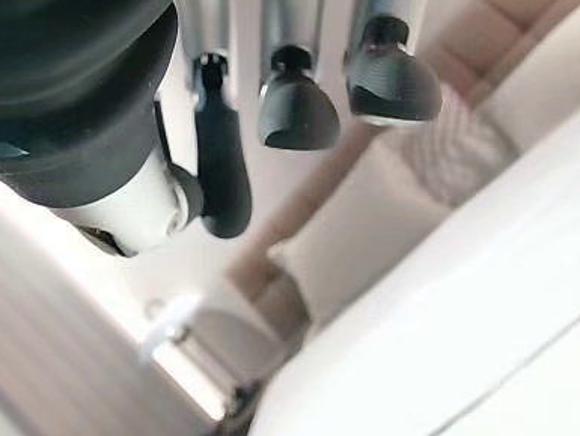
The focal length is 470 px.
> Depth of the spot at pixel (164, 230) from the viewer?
approximately 121 millimetres
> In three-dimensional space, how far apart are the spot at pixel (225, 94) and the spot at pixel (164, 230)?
approximately 55 millimetres
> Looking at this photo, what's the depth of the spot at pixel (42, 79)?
approximately 61 millimetres
